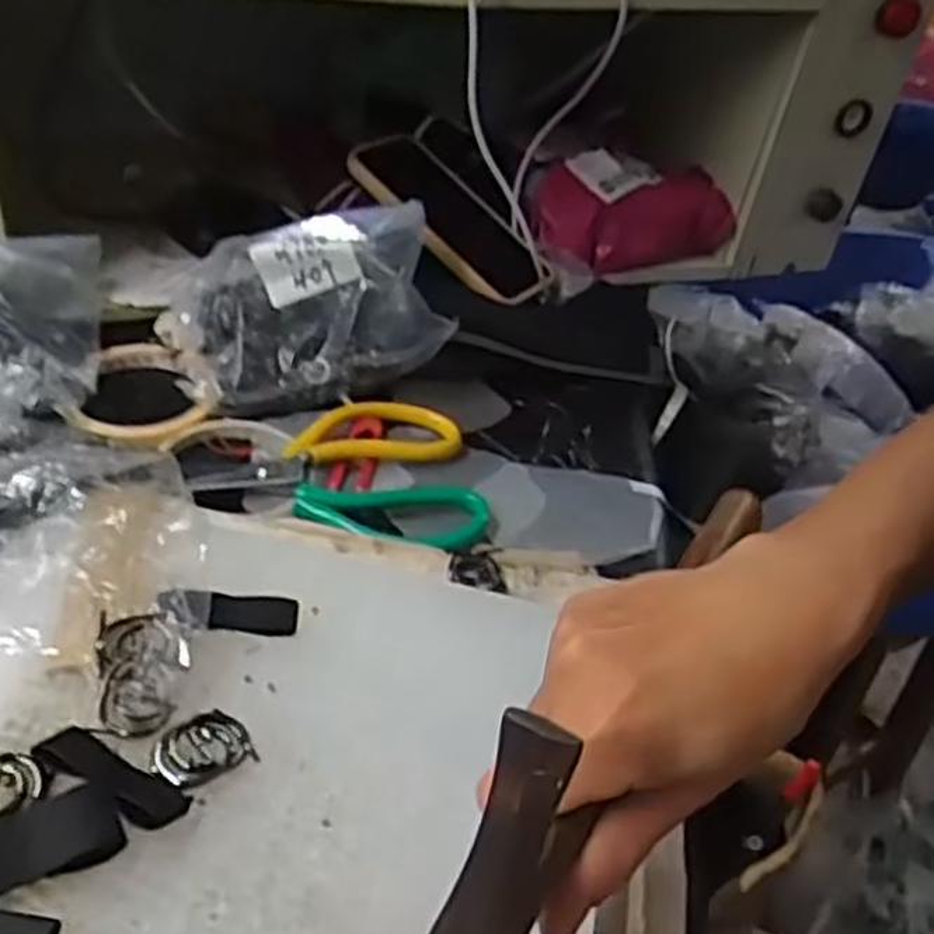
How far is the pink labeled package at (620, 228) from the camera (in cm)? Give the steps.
Edges: (536, 242), (724, 193)
True size ≈ 15.6 cm
Size in the image = sqrt((724 - 536)^2 + (242 - 193)^2) = 194 px
Focal length ≈ 970 px
Distance = focal length * true size / size in the image = 970 * 15.6 / 194 = 78.0 cm
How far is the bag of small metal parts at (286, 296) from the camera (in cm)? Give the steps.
Edges: (155, 328), (420, 258)
True size ≈ 17.0 cm
Size in the image = sqrt((420 - 155)^2 + (328 - 258)^2) = 274 px
Distance = focal length * true size / size in the image = 970 * 17.0 / 274 = 60.2 cm
